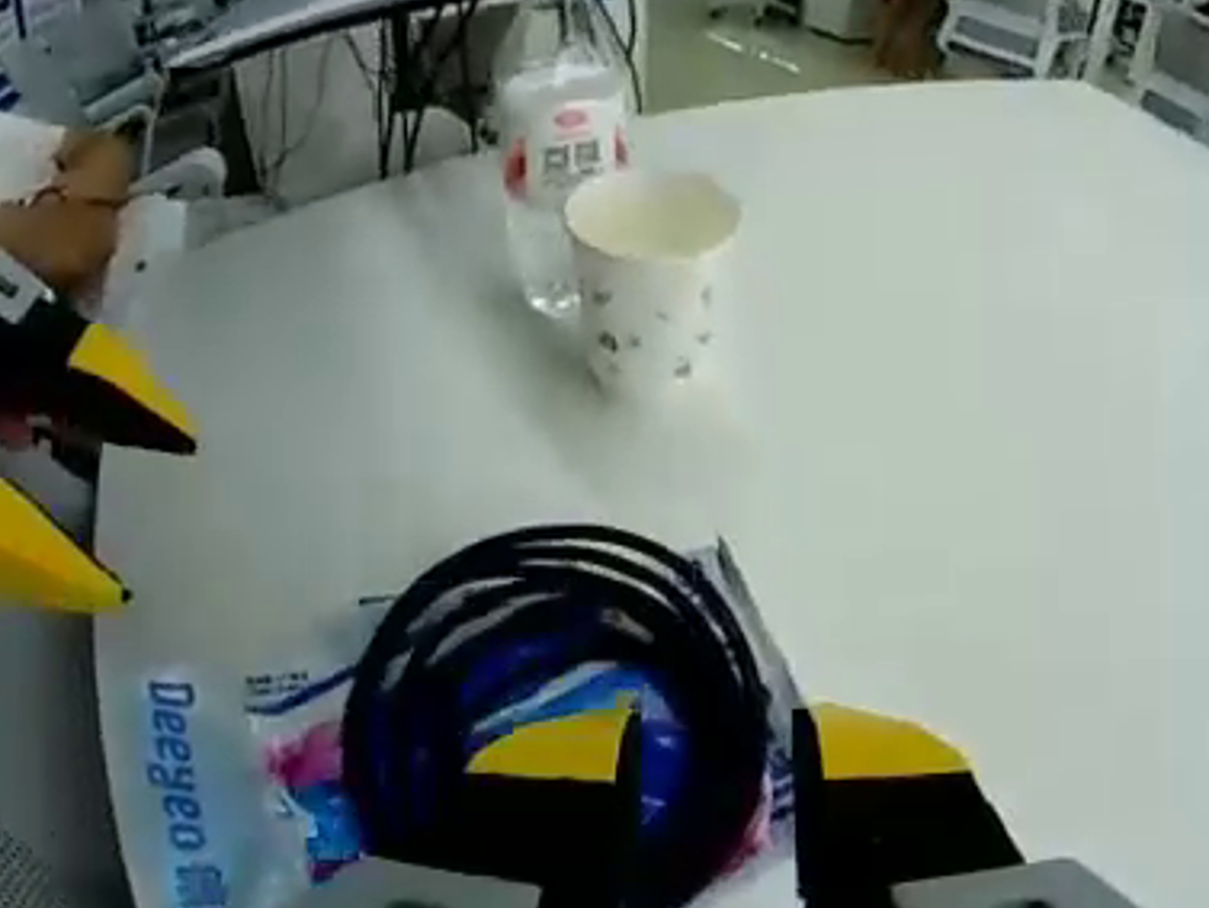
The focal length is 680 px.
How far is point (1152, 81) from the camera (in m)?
1.921
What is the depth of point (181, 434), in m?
0.135
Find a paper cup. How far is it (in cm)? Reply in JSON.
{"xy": [649, 235], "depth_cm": 25.0}
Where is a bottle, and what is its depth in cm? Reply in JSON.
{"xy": [562, 107], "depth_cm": 25.0}
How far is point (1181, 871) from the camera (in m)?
0.139
